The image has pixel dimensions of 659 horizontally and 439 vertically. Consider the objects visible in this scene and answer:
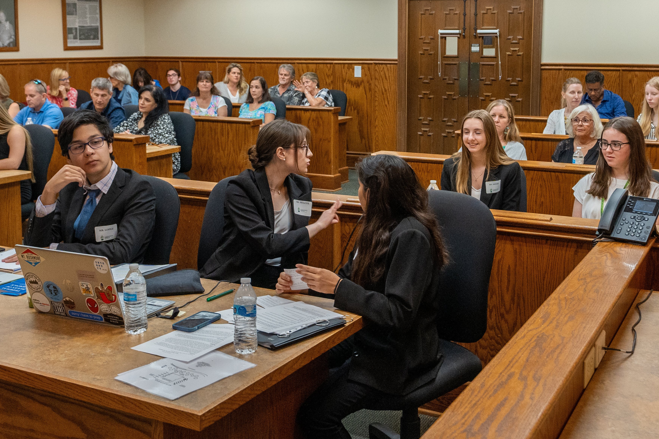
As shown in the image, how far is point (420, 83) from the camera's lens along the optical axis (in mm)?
9706

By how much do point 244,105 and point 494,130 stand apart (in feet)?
16.4

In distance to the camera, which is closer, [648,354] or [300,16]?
[648,354]

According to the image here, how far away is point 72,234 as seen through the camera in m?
3.10

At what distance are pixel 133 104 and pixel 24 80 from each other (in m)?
1.95

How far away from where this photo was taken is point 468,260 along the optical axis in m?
2.67

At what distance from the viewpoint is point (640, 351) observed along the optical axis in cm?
219

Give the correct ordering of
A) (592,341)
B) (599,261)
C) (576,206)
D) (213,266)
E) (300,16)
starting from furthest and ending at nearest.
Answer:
(300,16) > (576,206) > (213,266) > (599,261) > (592,341)

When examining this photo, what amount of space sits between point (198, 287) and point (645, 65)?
23.5 ft

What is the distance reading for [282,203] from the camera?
3.24m

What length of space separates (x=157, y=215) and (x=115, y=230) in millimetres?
176

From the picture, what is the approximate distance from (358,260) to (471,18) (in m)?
7.33

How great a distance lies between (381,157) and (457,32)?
721 centimetres

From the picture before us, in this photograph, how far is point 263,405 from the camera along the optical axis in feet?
7.19

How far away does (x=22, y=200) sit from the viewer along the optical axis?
16.5ft

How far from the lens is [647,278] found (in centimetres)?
281

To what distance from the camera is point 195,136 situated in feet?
26.2

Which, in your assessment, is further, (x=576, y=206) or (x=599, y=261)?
(x=576, y=206)

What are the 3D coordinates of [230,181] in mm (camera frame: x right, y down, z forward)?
(-369, -142, 3119)

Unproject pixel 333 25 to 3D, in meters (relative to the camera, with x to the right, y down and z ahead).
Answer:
(0.05, -2.36, 10.07)

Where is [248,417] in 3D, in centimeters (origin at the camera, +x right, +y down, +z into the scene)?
(-21, 51, 214)

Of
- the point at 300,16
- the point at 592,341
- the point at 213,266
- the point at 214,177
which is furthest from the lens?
the point at 300,16

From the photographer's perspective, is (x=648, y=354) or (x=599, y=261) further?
(x=599, y=261)
